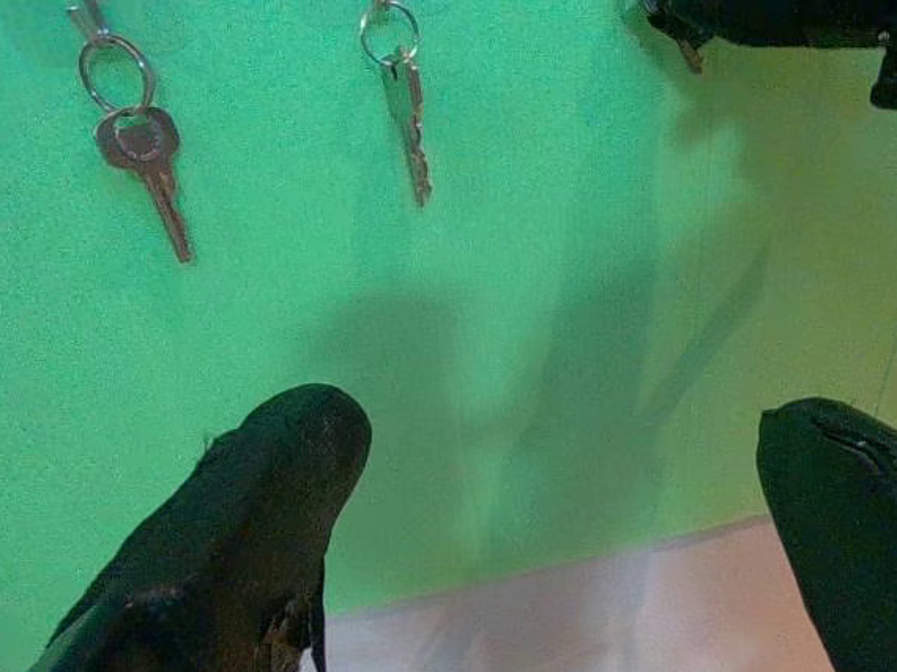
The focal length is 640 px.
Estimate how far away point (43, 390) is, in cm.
24.3
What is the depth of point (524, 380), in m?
0.294
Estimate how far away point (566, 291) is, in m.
0.275
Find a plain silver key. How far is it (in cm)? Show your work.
Pixel: (402, 82)
Endpoints: (395, 52), (429, 195)
Apparent size = √((429 - 395)² + (195 - 52)²) = 147 px
Real size ≈ 4.8 cm
Distance from the camera = focal length · real size / apparent size = 640 · 4.8 / 147 = 20.9 cm
